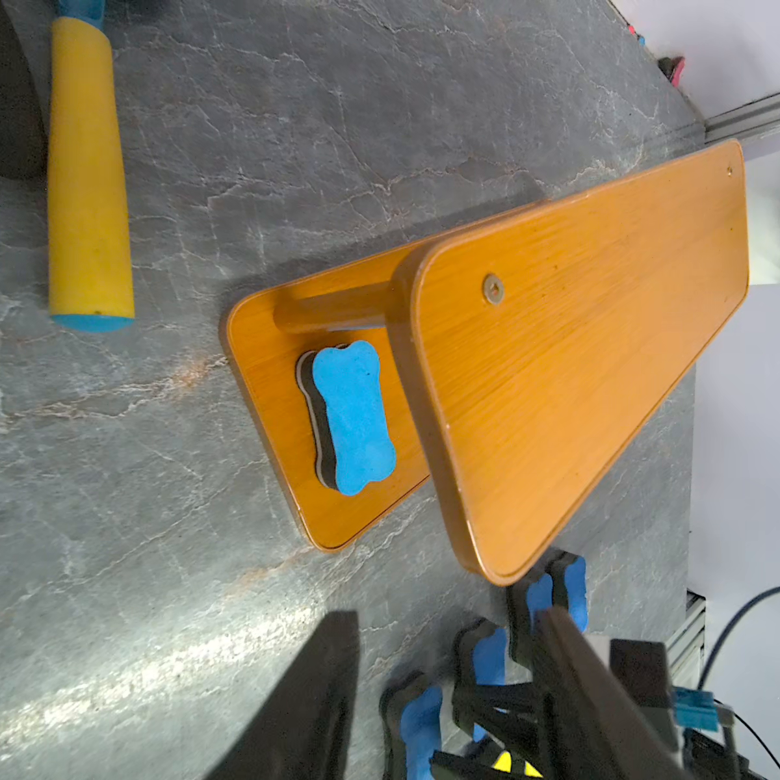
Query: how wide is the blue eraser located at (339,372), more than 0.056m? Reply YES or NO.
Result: NO
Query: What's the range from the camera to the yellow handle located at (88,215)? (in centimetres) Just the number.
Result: 15
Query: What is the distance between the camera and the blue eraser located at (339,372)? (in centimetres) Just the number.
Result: 22
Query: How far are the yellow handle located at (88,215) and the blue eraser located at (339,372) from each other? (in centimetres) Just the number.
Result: 11
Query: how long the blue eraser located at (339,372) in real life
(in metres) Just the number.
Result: 0.07
